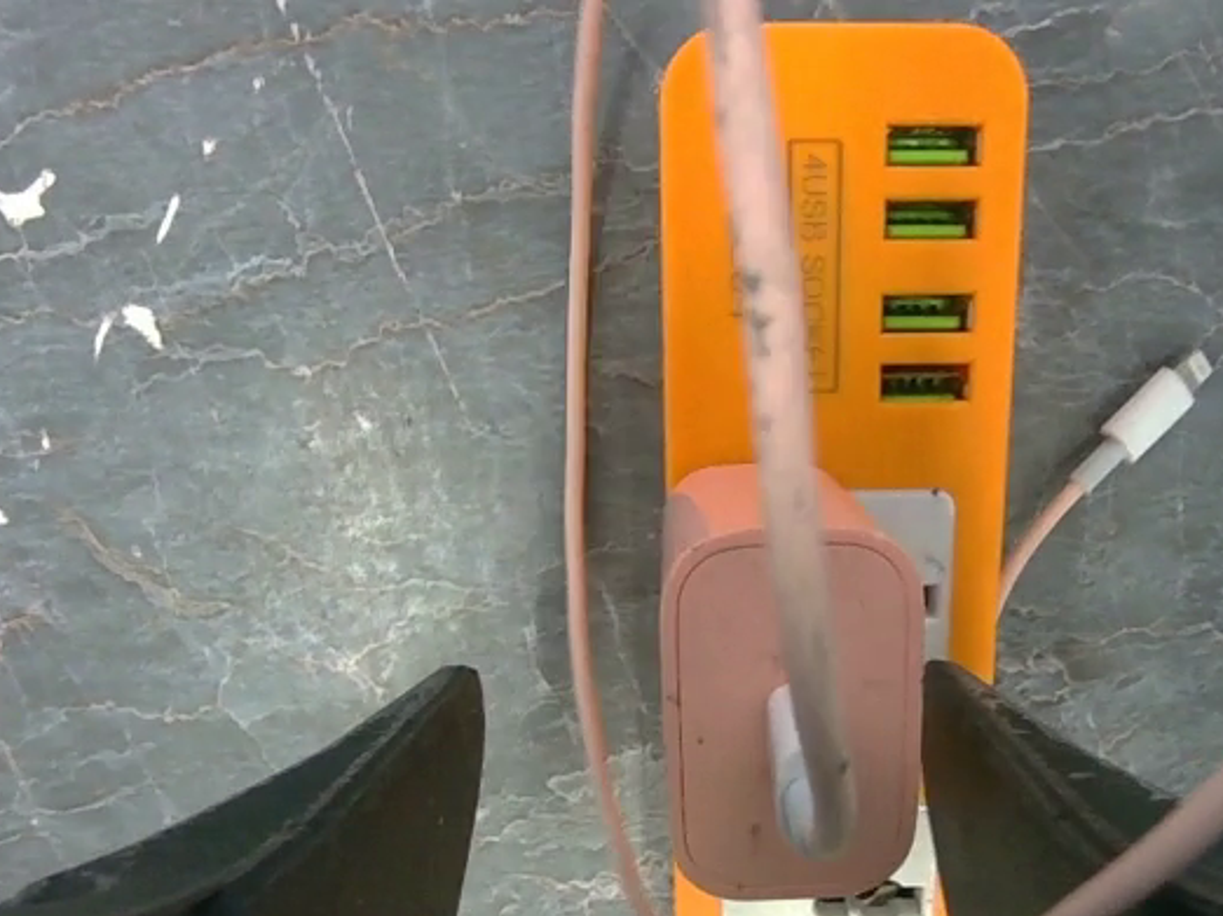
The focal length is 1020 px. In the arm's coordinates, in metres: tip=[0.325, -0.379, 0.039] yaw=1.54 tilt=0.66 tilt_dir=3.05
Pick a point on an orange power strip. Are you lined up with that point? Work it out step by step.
Orange power strip: at (898, 92)
Where the gripper would land if lowered vertically: (699, 692)
Offset right in the image ≈ 0.026 m
Offset up in the image ≈ 0.082 m
Image right, in the arm's axes = (cos(yaw), sin(yaw)) = (cos(1.54), sin(1.54)) = (0.031, 1.000)
Image up, in the arm's axes = (-sin(yaw), cos(yaw)) = (-1.000, 0.031)
Move = offset right * image right + offset up * image up = 0.026 * (0.031, 1.000) + 0.082 * (-1.000, 0.031) = (-0.081, 0.029) m
Goal = tip + move = (0.325, -0.379) + (-0.081, 0.029) = (0.244, -0.350) m
Distance to move = sqrt((-0.081)^2 + 0.029^2) = 0.086 m
Lined up (within 0.02 m)? 0.086 >= 0.02, so no
